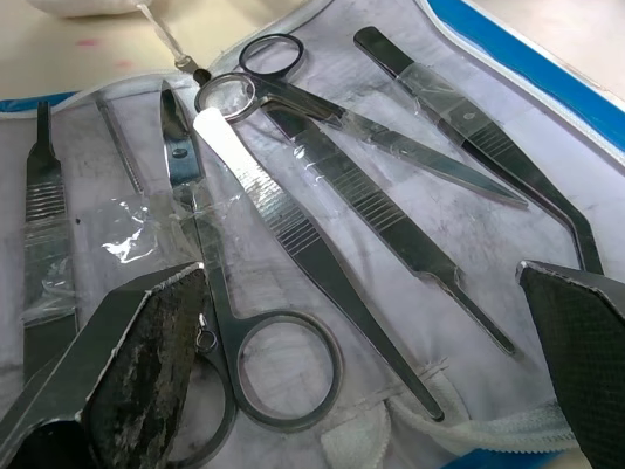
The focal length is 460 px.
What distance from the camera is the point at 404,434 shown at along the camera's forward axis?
8.3 cm

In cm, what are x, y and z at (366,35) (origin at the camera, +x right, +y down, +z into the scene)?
(2.0, -7.2, 16.9)

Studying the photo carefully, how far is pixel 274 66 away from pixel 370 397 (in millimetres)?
118

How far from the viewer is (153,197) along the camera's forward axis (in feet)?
0.406

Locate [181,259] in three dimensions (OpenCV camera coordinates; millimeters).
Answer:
(-31, 6, 110)

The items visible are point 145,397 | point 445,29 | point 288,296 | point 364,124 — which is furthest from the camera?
point 445,29

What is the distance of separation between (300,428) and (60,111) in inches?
5.03

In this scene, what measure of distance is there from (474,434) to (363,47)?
0.436ft

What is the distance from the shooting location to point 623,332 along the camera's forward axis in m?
0.064

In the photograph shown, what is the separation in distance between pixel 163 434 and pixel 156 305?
22 millimetres

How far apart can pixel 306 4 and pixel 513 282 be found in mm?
143

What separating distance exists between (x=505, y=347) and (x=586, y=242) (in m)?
0.035

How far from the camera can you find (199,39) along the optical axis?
0.187m

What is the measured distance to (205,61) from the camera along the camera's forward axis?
0.173 metres

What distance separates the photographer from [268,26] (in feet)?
0.584

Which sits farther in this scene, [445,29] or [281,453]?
[445,29]

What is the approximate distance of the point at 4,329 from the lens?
97 millimetres

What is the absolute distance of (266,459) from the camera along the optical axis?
0.266 feet

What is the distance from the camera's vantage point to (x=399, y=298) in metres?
0.101

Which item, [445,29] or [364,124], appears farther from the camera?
[445,29]

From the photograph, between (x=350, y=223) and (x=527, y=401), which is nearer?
(x=527, y=401)

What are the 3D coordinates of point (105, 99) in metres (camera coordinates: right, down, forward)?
(-0.069, -0.045, 0.155)

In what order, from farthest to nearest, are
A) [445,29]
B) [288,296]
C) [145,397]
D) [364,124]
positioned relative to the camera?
1. [445,29]
2. [364,124]
3. [288,296]
4. [145,397]
